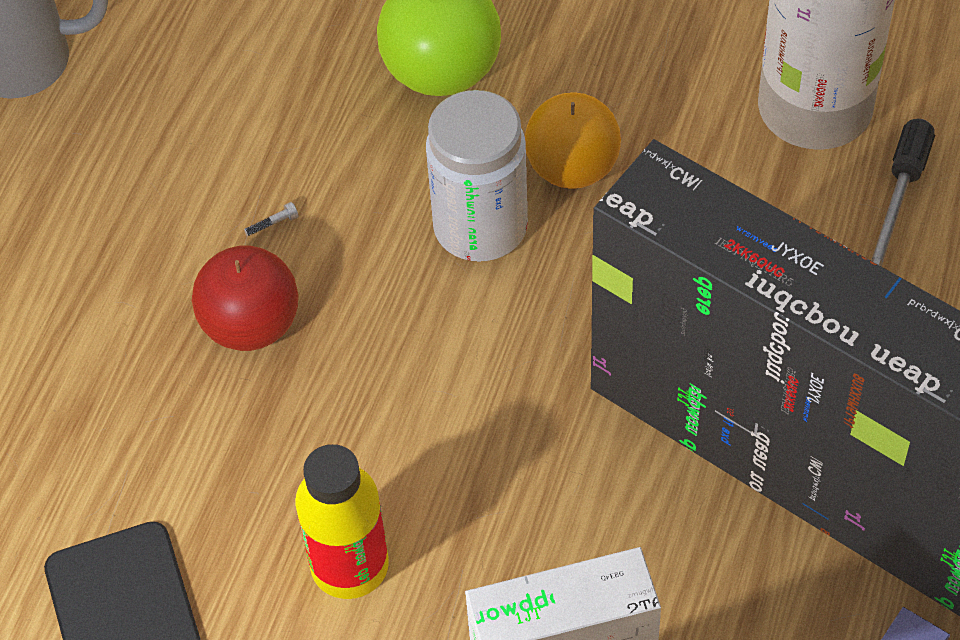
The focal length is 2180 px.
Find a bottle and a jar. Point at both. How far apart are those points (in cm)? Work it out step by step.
Bottle: pixel (341, 523), depth ~ 118.7 cm
Jar: pixel (477, 175), depth ~ 130.4 cm
Gap in the image plane ~ 21.1 cm
Depth gap = 130.4 - 118.7 = 11.7 cm
Total distance = sqrt(gap in the image plane**2 + depth gap**2) = sqrt(21.1**2 + 11.7**2) = 24.1 cm
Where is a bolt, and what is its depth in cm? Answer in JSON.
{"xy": [274, 219], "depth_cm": 139.5}
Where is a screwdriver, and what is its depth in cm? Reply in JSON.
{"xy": [906, 173], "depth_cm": 139.0}
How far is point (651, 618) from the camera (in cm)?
109.4
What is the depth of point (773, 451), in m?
1.238
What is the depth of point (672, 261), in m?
1.155
